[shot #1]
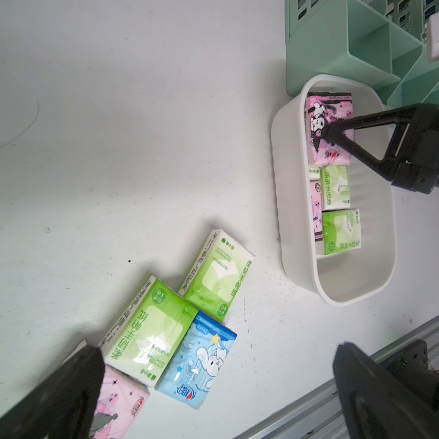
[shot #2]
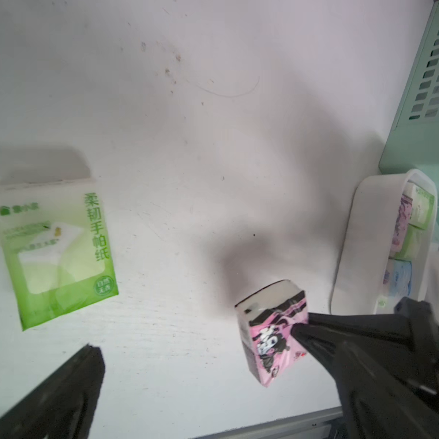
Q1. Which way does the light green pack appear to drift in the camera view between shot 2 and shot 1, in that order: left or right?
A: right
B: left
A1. A

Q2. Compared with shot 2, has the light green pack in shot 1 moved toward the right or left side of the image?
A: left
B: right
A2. B

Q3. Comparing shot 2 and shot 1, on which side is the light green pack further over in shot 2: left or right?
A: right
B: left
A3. B

